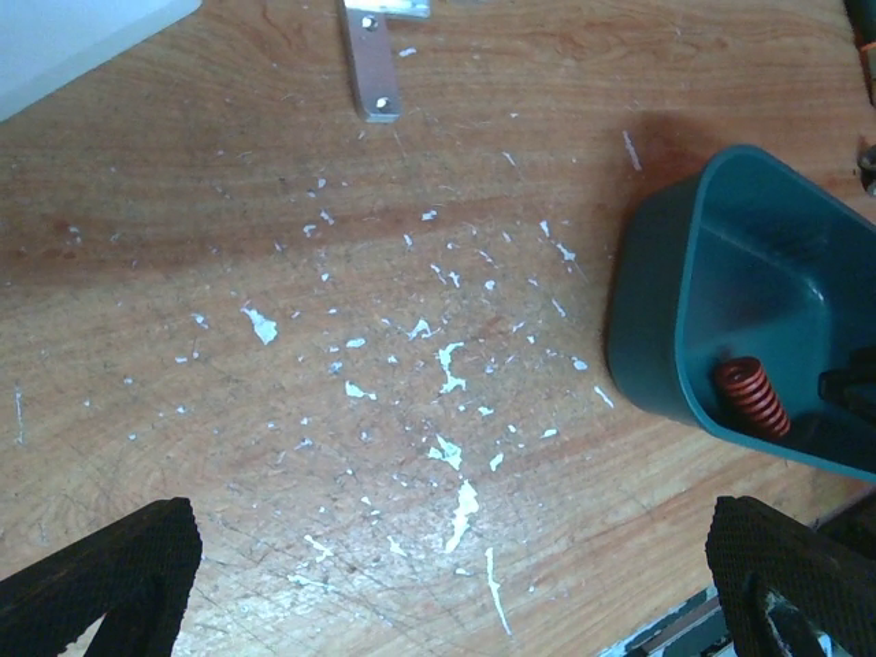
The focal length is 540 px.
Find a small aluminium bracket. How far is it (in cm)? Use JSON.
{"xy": [370, 55], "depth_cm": 25.6}
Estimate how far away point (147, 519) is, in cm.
8.2
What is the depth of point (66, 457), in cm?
20.2
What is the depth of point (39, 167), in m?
0.202
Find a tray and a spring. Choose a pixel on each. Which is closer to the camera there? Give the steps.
Tray: at (657, 315), depth ≈ 27.9 cm
Spring: at (749, 394), depth ≈ 34.3 cm
Comparison: 27.9 < 34.3
Closer: tray
